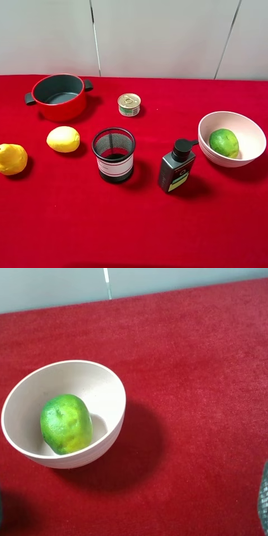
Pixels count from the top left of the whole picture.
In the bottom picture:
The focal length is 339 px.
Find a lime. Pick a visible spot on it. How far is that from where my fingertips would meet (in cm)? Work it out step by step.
Where the fingertips would meet: pixel (125, 487), depth: about 12.0 cm
Lime: pixel (66, 423), depth: about 40.2 cm
Forward = object depth - fingertip depth = 40.2 - 12.0 = 28.2 cm
Right of the fingertips: about -6.4 cm
Down from the fingertips: about -0.4 cm
Straight-line distance = sqrt(forward^2 + right^2 + down^2) = sqrt(28.2^2 + (-6.4)^2 + (-0.4)^2) = 28.9 cm
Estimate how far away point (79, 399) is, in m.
0.43
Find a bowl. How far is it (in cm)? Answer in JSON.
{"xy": [105, 380], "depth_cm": 44.2}
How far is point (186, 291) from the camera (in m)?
0.64
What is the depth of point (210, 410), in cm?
46.2
